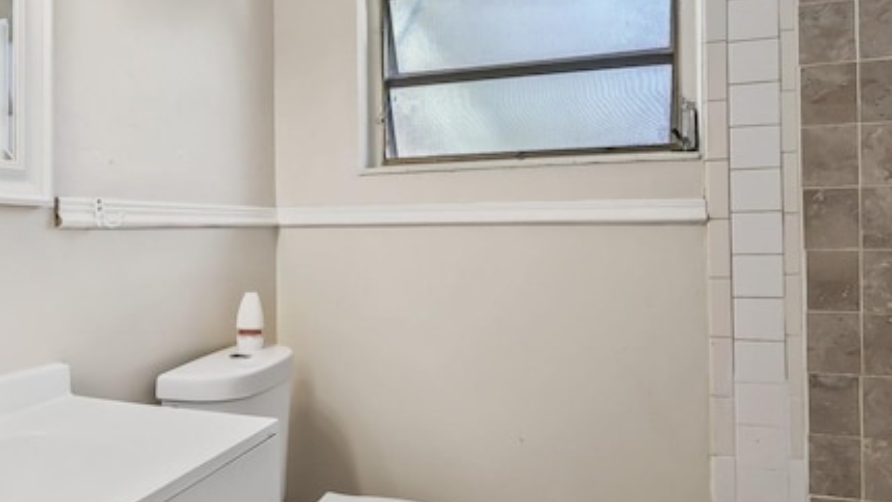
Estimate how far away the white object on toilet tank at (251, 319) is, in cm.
159.7
